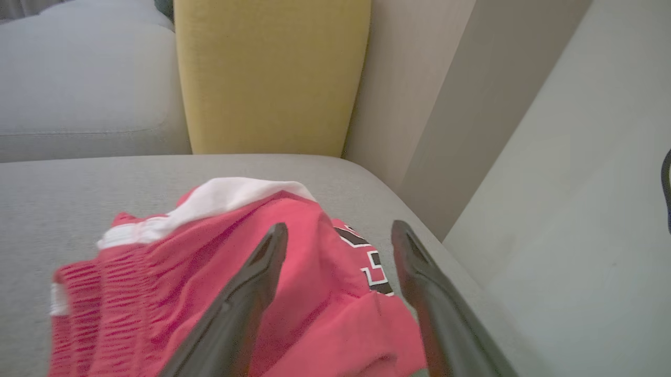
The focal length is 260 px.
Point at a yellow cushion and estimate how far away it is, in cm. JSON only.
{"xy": [271, 53], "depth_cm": 39.0}
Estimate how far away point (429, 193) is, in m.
0.50
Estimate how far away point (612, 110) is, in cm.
34.2
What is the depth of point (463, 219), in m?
0.58
